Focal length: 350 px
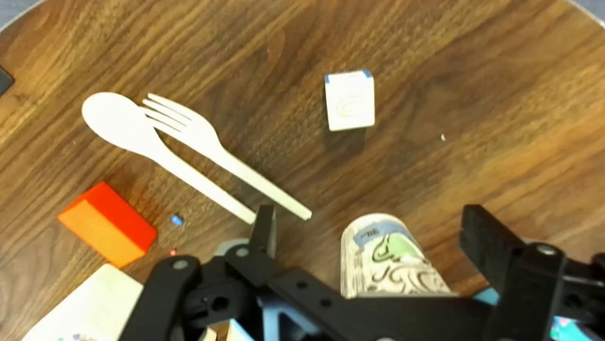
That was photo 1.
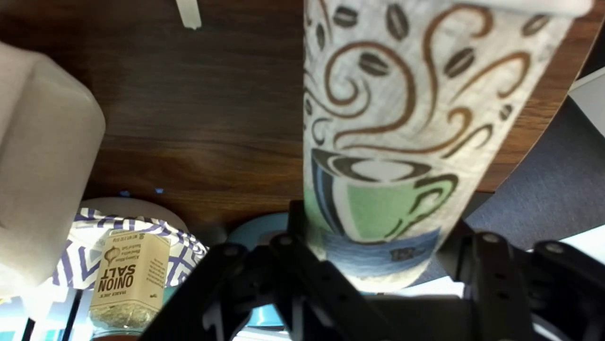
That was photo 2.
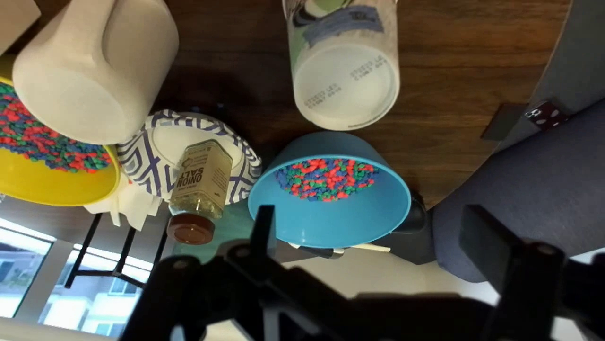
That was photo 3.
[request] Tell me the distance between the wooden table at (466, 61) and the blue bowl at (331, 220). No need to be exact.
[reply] 9 inches
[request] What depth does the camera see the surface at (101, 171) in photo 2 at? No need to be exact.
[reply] 10 inches
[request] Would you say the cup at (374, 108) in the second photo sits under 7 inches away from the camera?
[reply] yes
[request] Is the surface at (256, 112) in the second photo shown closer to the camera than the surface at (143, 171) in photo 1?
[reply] yes
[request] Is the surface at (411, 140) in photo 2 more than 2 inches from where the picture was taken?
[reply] yes
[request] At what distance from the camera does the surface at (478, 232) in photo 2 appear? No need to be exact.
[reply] 5 inches
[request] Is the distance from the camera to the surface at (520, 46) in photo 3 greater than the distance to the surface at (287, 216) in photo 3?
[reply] no
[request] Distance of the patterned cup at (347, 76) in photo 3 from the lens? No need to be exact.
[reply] 8 inches
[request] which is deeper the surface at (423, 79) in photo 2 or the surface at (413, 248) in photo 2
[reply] the surface at (413, 248) in photo 2
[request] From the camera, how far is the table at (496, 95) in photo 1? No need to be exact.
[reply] 10 inches
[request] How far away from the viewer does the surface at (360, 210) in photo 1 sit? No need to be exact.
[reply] 11 inches
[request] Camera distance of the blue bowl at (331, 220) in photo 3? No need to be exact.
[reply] 17 inches
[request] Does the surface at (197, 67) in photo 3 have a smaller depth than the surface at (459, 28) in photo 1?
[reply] no
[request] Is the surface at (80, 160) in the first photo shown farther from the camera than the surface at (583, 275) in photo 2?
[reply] yes
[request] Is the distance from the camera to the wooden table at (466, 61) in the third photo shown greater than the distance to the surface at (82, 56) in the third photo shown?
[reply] yes
